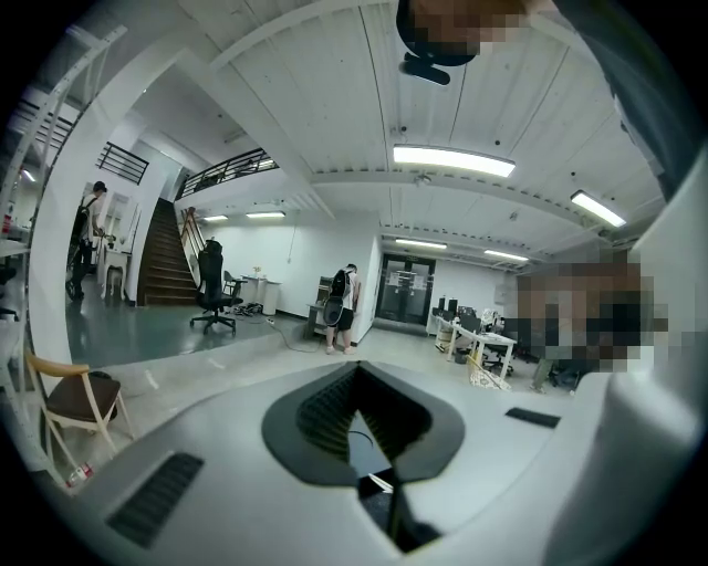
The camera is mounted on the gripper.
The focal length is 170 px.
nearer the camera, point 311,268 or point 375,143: point 375,143
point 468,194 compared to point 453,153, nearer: point 453,153
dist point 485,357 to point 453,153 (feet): 13.2
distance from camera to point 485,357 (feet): 9.9
